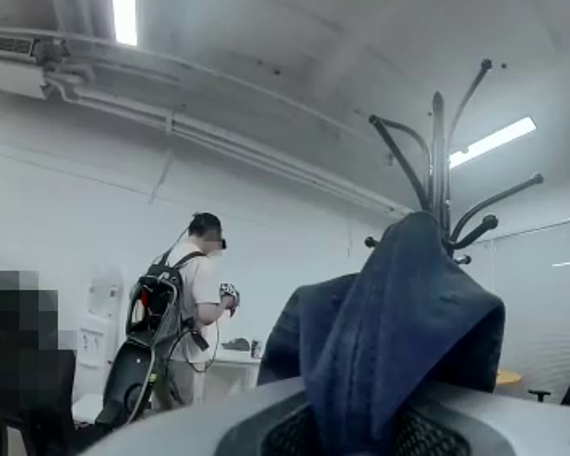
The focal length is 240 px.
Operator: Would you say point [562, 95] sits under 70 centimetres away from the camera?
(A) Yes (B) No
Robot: B
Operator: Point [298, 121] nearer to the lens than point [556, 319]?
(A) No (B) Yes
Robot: A
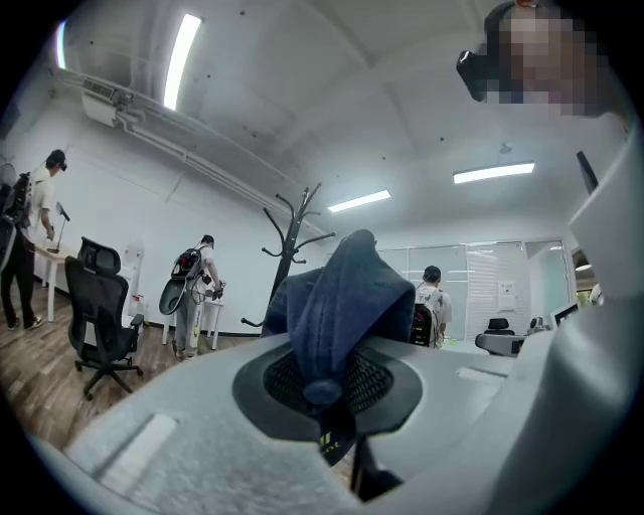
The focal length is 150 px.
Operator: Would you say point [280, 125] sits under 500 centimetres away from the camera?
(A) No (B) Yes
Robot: B
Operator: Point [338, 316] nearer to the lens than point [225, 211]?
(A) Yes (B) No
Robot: A
